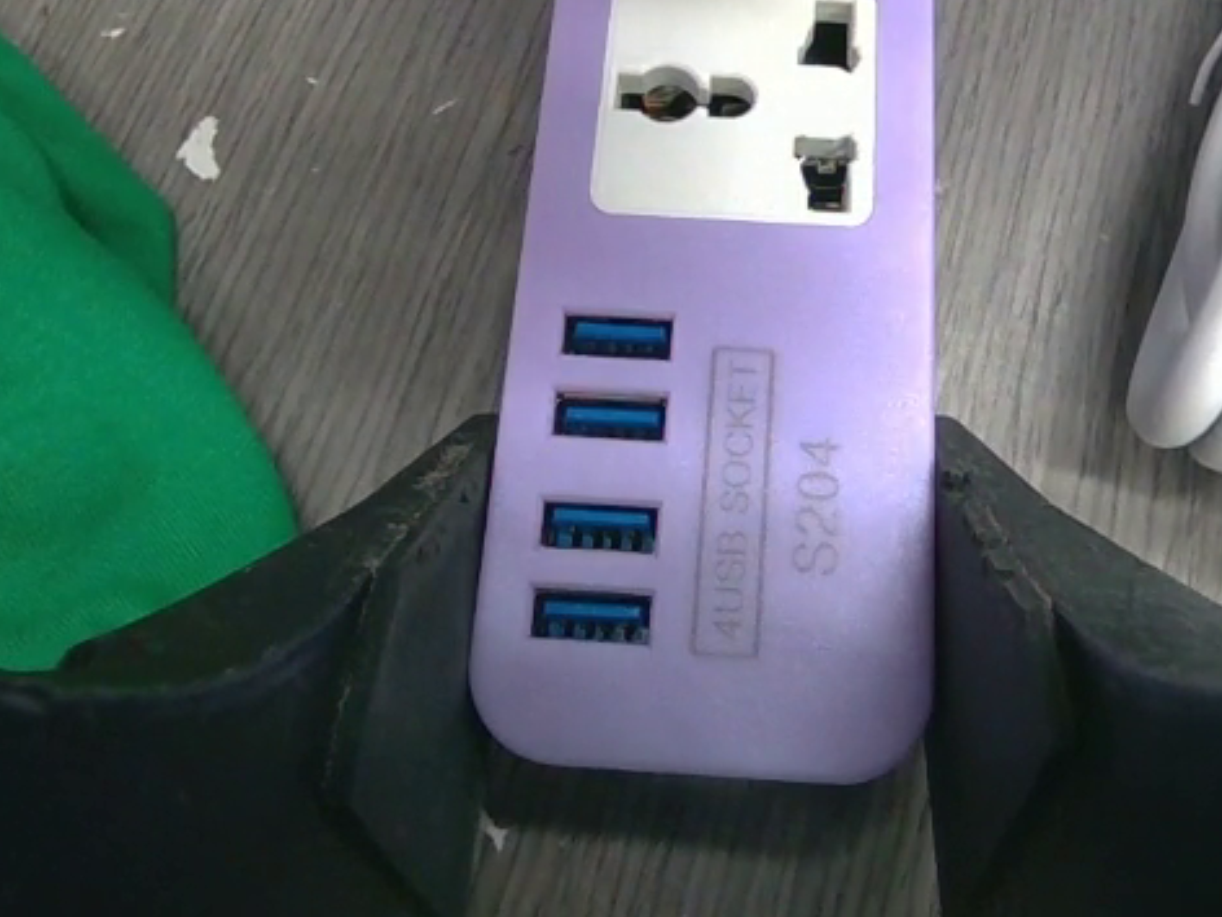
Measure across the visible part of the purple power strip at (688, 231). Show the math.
Real size ~ 4.7 cm
Edge pixels: (529, 216), (933, 256)
Apparent size = sqrt((933 - 529)**2 + (256 - 216)**2) = 406 px
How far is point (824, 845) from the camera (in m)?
0.137
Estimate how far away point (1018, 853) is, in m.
0.089
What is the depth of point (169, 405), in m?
0.139
